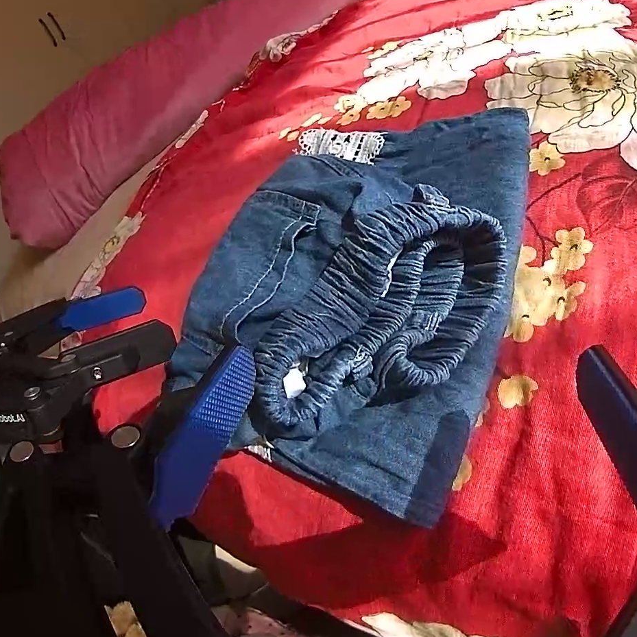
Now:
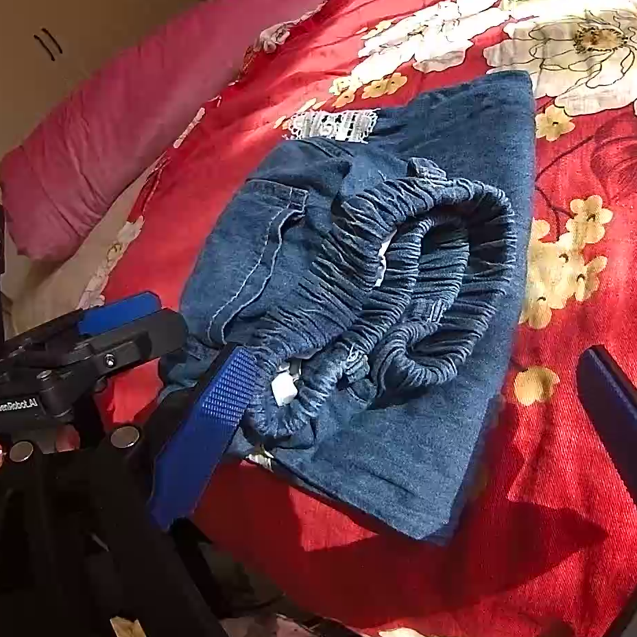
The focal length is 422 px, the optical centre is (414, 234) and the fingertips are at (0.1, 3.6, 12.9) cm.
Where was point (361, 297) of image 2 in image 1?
[368, 305]
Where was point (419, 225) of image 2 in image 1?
[423, 245]
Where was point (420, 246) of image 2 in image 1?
[423, 263]
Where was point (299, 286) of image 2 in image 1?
[312, 293]
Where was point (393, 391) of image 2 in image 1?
[392, 389]
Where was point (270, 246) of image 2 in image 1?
[282, 254]
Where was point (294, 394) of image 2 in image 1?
[302, 388]
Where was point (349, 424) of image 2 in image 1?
[348, 418]
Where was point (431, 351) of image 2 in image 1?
[426, 356]
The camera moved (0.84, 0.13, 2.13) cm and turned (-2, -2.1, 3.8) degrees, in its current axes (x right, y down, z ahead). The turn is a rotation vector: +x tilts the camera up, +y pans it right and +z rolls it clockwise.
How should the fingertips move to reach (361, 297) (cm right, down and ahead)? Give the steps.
Same point in image 1: (368, 305)
Lens distortion: small
Corrected for the turn = (368, 305) rotated by (2, 2.1, -3.8) degrees = (388, 292)
Shift in x = 388 - 361 = 27 px
Pixels from centre = 388 - 414 = -26 px
Depth = (focal length * move right - pixels from centre * move ahead) / shift = (422 * 0.84 - (-26) * 2.13) / 27 = (354.48 - (-55.38)) / 27 = 409.86 / 27 = 15.2 cm
Right of the camera = (x - centre x) * depth / focal length = (361 - 414) * 15.2 / 422 = -1.9 cm
Down from the camera = (y - centre y) * depth / focal length = (297 - 234) * 15.2 / 422 = 2.3 cm
Offset = (right, down, depth) - fingertips = (-1.9, 2.3, 15.2) - (0.1, 3.6, 12.9) = (-2.0, -1.3, 2.3) cm
Would closing now pinch that exact spot? no
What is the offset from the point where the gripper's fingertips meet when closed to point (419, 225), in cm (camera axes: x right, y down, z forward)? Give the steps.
Same point in image 1: (423, 245)
Lens distortion: small
Corrected for the turn = (423, 245) rotated by (2, 2.1, -3.8) degrees = (439, 229)
Shift in x = 439 - 419 = 20 px
Pixels from centre = 439 - 414 = 25 px
Depth = (focal length * move right - pixels from centre * move ahead) / shift = (422 * 0.84 - 25 * 2.13) / 20 = (354.48 - 53.25) / 20 = 301.23 / 20 = 15.1 cm
Right of the camera = (x - centre x) * depth / focal length = (419 - 414) * 15.1 / 422 = 0.2 cm
Down from the camera = (y - centre y) * depth / focal length = (225 - 234) * 15.1 / 422 = -0.3 cm
Offset = (right, down, depth) - fingertips = (0.2, -0.3, 15.1) - (0.1, 3.6, 12.9) = (0.1, -3.9, 2.2) cm
Would closing now pinch that exact spot? no
